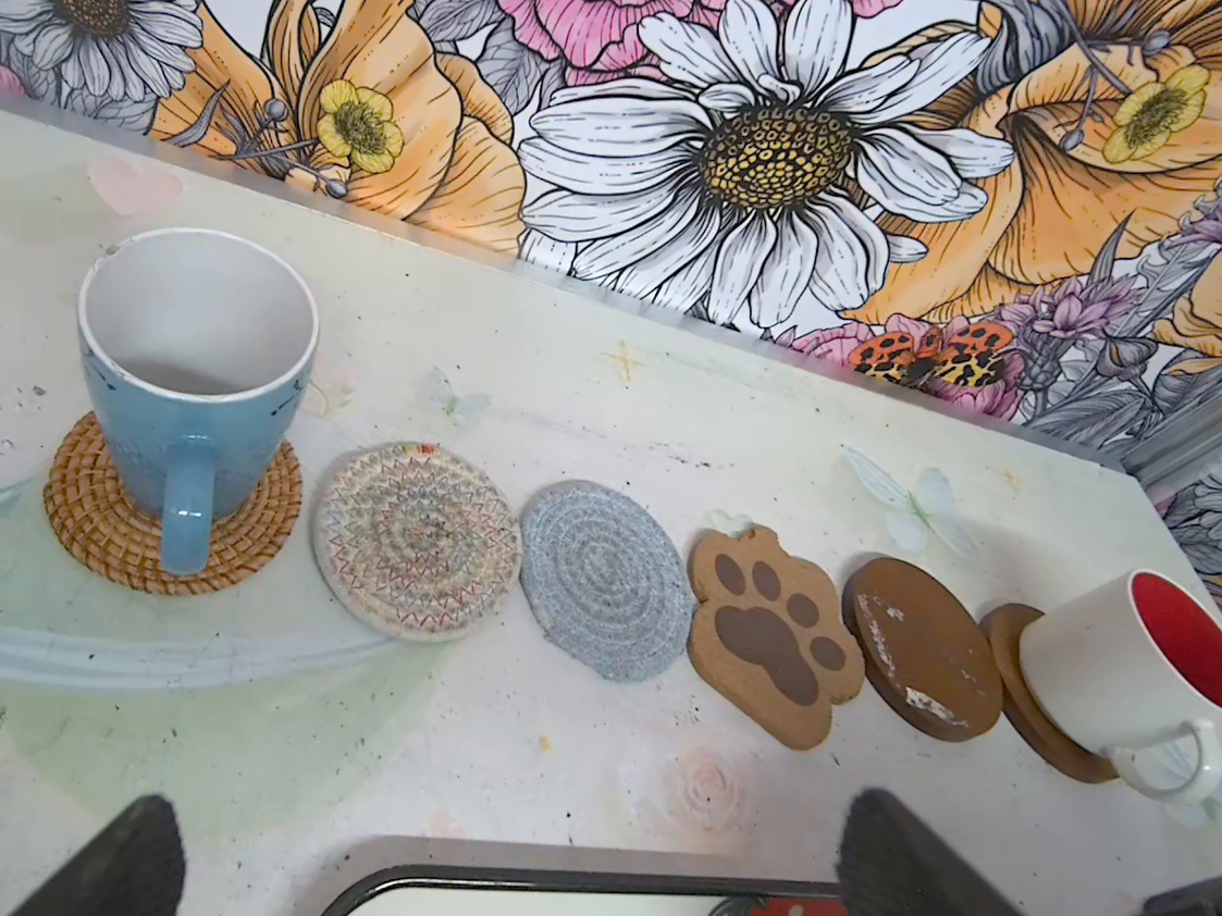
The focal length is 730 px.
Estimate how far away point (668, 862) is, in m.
0.330
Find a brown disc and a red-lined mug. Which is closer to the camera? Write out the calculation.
Brown disc: pixel (103, 530), depth ≈ 31.6 cm
Red-lined mug: pixel (1134, 666), depth ≈ 41.4 cm
Comparison: 31.6 < 41.4
Closer to the camera: brown disc
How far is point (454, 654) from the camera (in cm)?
35.0
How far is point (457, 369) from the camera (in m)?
0.460
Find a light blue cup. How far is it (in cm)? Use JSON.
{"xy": [198, 312], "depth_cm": 31.1}
